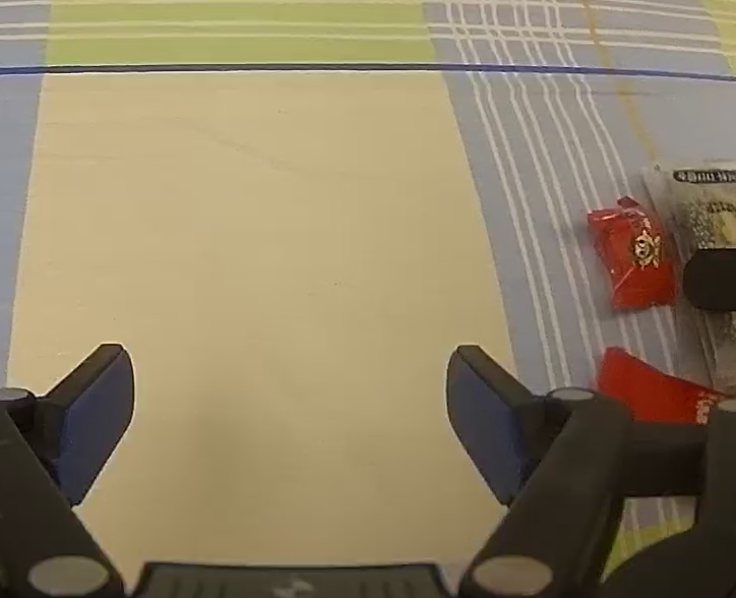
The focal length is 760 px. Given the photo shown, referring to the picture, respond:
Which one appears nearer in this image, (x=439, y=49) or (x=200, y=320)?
(x=200, y=320)

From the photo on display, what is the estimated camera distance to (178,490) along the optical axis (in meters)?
0.194

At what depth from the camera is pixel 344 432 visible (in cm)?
21.0

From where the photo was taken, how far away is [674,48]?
1.020 ft

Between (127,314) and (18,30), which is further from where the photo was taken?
(18,30)

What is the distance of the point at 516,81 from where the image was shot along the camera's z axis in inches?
11.16

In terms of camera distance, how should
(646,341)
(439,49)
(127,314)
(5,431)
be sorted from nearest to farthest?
(5,431) < (127,314) < (646,341) < (439,49)

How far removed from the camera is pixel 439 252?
0.796 feet

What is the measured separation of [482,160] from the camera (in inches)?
10.34

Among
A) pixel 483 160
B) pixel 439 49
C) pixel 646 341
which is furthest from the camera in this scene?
pixel 439 49

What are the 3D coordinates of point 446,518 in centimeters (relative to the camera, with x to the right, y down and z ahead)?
(2.2, 6.1, 20.4)

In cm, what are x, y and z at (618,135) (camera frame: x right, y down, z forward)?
(9.9, -6.1, 28.0)

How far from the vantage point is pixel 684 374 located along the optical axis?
23.7cm

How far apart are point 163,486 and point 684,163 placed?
22.3cm

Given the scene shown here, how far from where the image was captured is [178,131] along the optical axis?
24.5cm

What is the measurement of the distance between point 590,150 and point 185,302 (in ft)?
0.518

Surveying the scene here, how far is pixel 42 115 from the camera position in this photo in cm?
23.8

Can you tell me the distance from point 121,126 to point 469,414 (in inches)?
6.62

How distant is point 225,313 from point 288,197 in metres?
0.046

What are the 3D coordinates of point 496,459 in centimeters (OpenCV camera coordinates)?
(2.1, 2.6, 11.9)

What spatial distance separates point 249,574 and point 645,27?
1.048 feet

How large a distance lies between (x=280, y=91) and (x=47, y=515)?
8.38 inches

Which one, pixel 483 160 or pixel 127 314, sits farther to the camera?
pixel 483 160
